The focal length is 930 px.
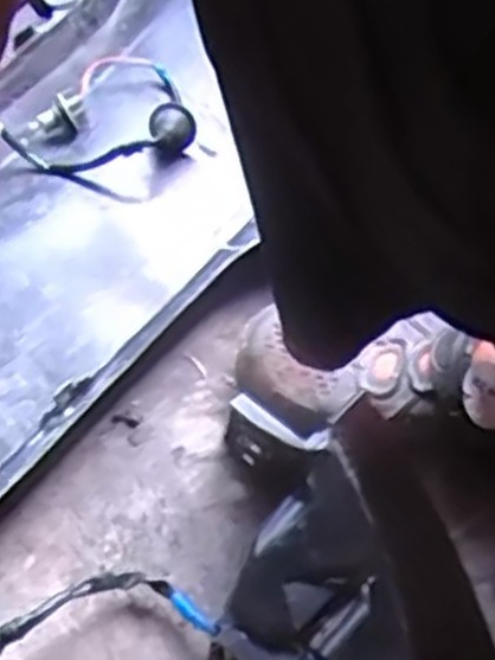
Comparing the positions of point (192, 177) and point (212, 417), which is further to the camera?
point (192, 177)

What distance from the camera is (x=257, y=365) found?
620mm

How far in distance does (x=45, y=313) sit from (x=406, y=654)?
36.4 cm

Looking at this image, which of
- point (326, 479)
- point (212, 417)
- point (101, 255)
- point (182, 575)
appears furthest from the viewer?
point (101, 255)

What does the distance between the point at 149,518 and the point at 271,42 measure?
1.246 feet

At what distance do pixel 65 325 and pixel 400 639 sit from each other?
1.113ft

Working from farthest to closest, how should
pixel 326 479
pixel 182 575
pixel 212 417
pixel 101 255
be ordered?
pixel 101 255
pixel 212 417
pixel 182 575
pixel 326 479

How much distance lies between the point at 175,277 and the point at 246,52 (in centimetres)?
37.9

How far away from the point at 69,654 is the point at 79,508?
95mm

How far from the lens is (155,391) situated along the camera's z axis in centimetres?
66.0

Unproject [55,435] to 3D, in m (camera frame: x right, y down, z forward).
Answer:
(-0.124, 0.068, 0.594)

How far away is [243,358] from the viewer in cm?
62.3

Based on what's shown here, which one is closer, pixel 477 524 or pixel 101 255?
pixel 477 524

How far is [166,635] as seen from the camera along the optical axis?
0.566 metres

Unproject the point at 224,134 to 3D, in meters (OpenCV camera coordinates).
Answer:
(-0.019, -0.160, 0.779)

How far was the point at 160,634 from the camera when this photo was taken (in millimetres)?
565

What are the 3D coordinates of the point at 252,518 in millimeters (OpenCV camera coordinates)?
(3, 124, 608)

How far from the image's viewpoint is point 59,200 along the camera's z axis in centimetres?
74.0

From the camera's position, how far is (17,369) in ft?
2.159

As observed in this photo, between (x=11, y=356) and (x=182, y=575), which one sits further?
(x=11, y=356)

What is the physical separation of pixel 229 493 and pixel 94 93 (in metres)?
0.376

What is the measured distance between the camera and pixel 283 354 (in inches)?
24.78

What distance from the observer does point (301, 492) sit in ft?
1.715
